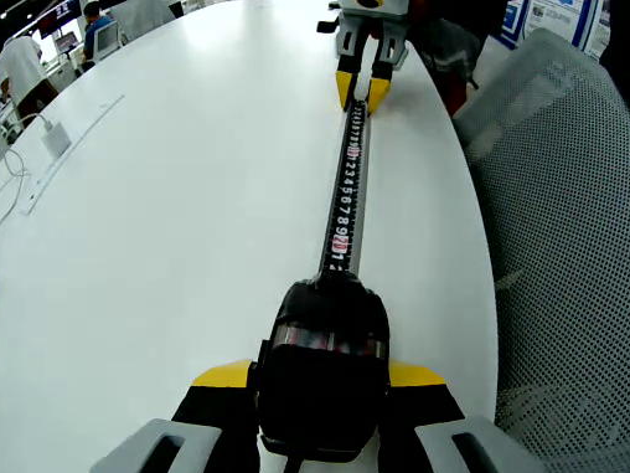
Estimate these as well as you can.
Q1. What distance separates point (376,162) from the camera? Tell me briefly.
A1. Relative to the camera, point (376,162) sits at a depth of 25.0 centimeters.

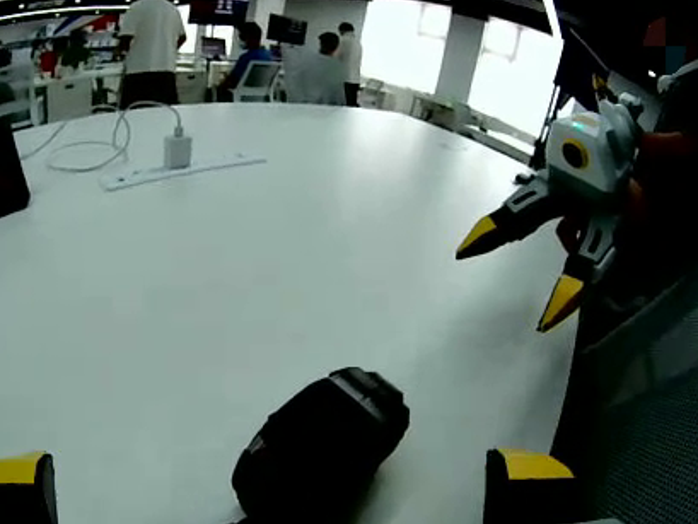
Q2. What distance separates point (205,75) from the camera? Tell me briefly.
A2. Relative to the camera, point (205,75) sits at a depth of 285.9 centimeters.

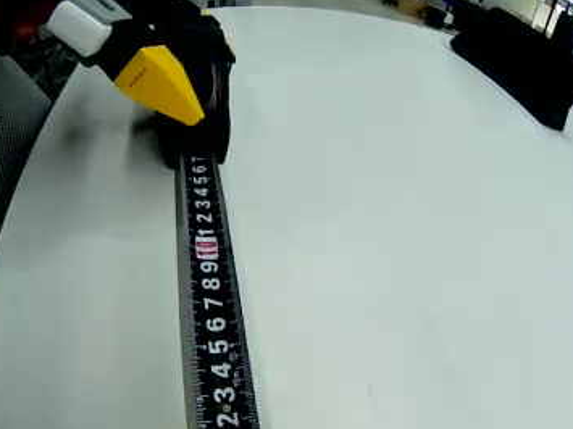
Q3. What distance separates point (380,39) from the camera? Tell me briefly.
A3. Relative to the camera, point (380,39) sits at a depth of 44.9 centimeters.

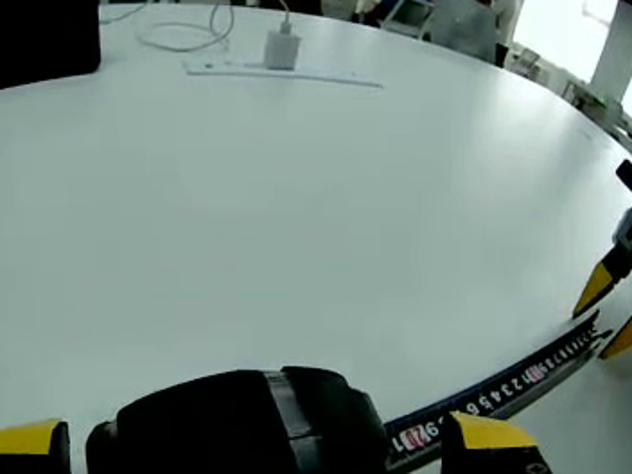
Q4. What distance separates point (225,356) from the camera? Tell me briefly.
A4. Relative to the camera, point (225,356) sits at a depth of 17.0 centimeters.

